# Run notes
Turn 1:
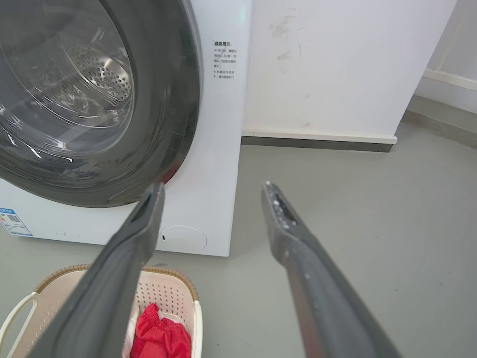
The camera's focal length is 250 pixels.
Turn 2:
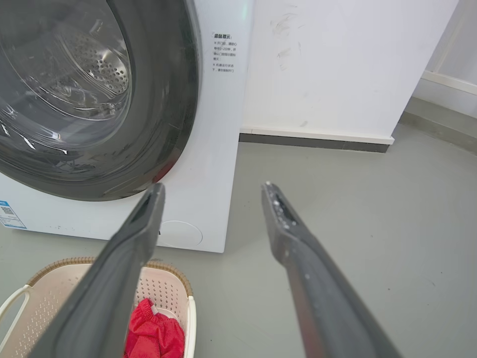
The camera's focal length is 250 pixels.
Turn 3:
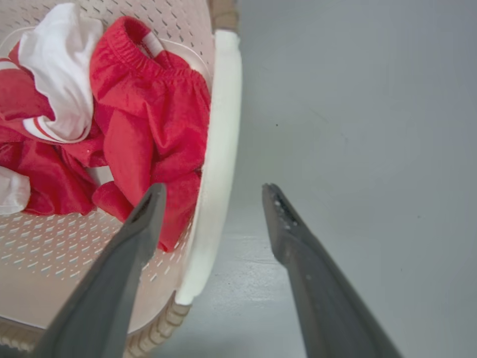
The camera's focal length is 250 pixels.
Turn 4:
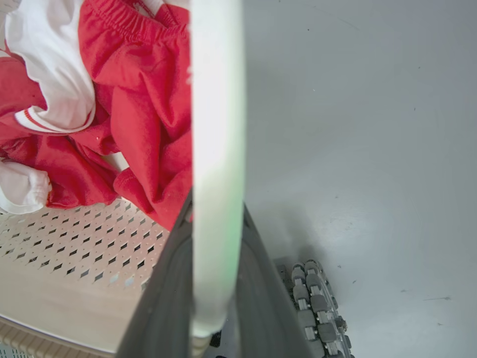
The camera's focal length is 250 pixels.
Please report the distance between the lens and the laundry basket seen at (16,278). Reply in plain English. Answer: Its depth is about 15.2 cm.
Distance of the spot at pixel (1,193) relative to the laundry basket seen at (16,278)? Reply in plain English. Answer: My estimate is 8.3 cm.
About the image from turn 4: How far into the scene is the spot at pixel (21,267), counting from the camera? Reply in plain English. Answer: The camera is 16.1 cm from the spot at pixel (21,267).
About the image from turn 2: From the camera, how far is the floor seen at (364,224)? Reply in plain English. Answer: About 82.5 cm.
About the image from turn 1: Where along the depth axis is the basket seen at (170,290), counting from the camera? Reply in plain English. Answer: The depth is 49.6 cm.
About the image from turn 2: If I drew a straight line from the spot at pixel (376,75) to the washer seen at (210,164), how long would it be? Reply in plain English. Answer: About 79.6 cm apart.
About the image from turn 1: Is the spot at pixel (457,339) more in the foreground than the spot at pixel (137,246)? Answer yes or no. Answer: No
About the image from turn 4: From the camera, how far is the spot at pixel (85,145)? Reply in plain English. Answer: It's 21.8 cm away.
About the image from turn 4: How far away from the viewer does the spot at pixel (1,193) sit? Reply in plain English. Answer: 18.5 cm.
